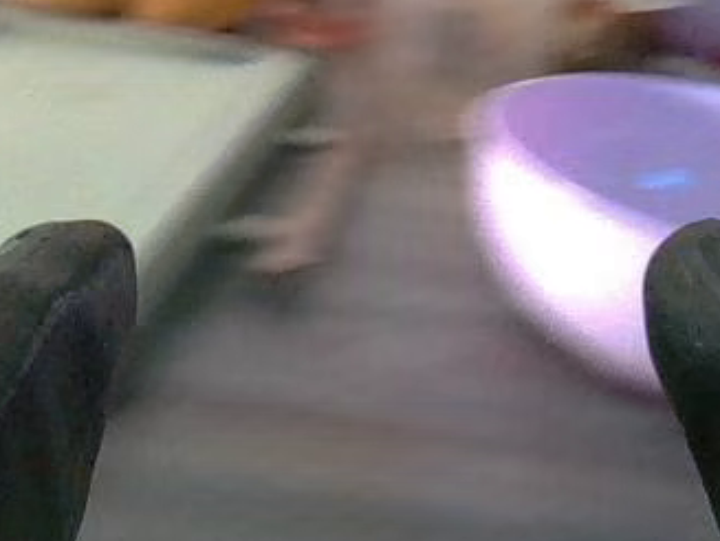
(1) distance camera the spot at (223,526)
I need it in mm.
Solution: 197 mm
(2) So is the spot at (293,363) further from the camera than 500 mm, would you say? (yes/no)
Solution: no
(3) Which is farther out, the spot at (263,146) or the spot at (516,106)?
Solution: the spot at (263,146)
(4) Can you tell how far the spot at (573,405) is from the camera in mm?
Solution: 247 mm
